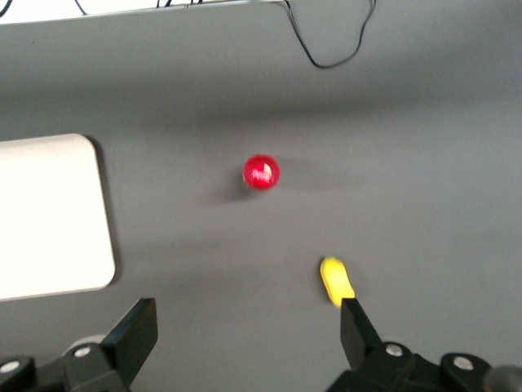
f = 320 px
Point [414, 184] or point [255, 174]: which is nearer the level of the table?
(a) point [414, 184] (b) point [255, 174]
a
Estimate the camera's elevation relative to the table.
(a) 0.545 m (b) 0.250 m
a
